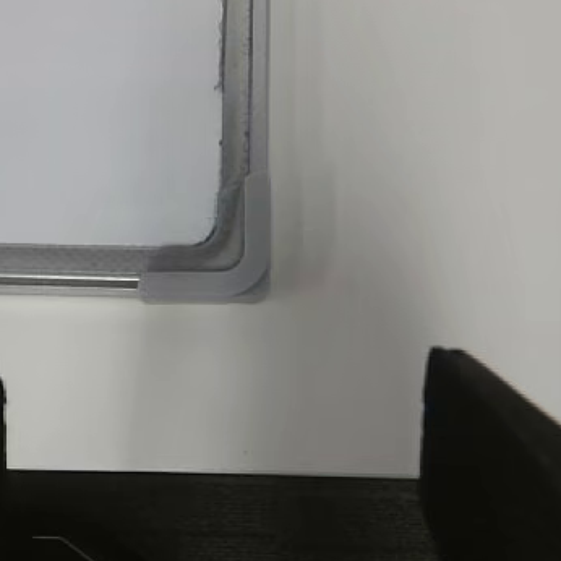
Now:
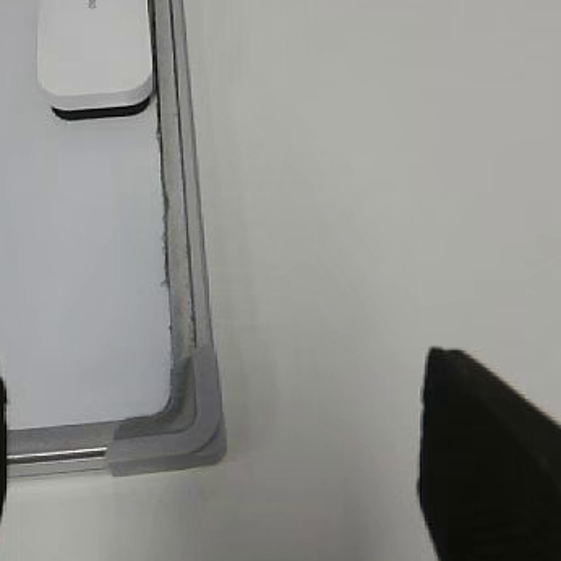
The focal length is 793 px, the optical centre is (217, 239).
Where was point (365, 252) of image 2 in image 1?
[463, 68]
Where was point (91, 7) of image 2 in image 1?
out of view
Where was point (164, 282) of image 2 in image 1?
[218, 86]
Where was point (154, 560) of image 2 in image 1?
[183, 398]
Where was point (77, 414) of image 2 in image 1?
[108, 233]
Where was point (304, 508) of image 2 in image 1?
[349, 362]
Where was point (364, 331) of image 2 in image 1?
[445, 168]
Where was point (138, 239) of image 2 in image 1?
[190, 23]
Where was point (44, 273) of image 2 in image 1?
[76, 55]
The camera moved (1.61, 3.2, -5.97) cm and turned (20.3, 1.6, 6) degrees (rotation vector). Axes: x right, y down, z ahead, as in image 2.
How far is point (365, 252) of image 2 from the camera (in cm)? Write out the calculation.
Match in image 1: (463, 68)
Lens distortion: small
Without the rotation = (463, 68) rotated by (-20.3, -1.6, -6) degrees = (431, 329)
Parallax in y = 329 − 252 = 77 px
Pixels from centre = 329 − 239 = 90 px
Depth = (focal length × move down − pixels from centre × move ahead) / parallax = (793 × 3.2 − 90 × (-5.97)) / 77 = (2537.6 − (-537.3)) / 77 = 3074.9 / 77 = 39.9 cm
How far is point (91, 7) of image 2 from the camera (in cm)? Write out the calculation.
Match in image 1: out of view, so can't triangulate
Estimated depth ≈ 47.9 cm
